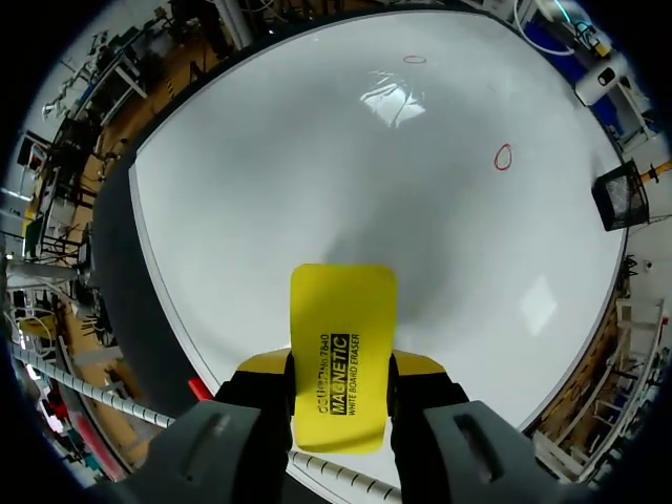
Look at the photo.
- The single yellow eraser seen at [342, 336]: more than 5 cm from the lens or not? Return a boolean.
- true
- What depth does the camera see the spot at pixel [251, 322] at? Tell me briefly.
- I'd say 15.7 cm.
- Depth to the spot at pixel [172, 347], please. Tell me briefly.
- Depth: 16.1 cm.
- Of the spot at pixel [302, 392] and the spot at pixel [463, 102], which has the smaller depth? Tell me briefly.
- The spot at pixel [302, 392] is closer.
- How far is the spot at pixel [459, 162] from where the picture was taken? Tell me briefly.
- Roughly 16.0 cm.
